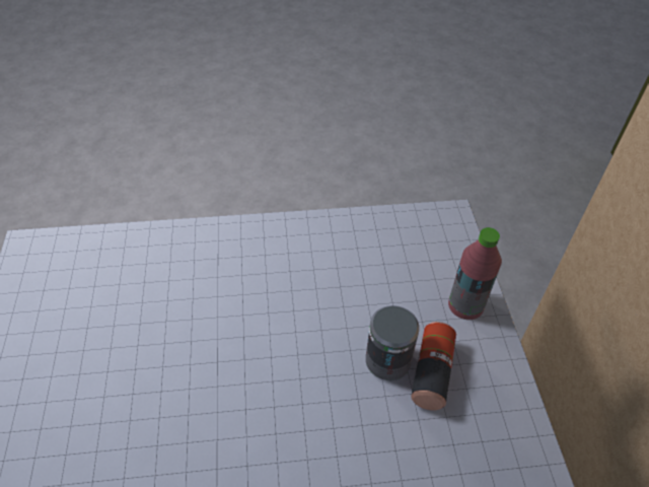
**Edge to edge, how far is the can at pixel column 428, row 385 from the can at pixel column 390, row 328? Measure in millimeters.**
9

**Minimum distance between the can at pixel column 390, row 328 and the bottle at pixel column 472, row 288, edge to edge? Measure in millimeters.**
116

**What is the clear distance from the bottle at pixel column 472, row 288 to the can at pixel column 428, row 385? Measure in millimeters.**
52

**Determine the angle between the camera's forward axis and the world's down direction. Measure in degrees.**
41

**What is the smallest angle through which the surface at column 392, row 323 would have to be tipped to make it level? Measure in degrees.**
0

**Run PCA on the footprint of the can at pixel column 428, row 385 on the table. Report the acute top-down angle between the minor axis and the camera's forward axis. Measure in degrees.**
75

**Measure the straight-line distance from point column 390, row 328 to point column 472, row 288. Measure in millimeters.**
168

